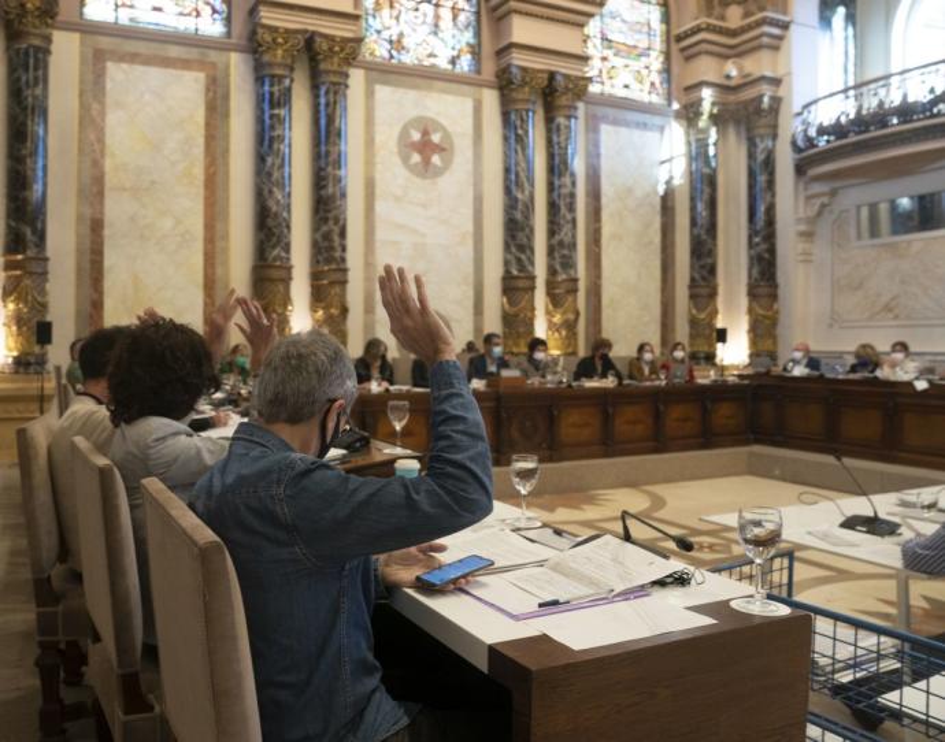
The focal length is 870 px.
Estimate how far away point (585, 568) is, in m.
1.93
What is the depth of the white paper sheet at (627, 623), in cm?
167.2
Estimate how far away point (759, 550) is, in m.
1.95
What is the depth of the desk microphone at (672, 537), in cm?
204.5
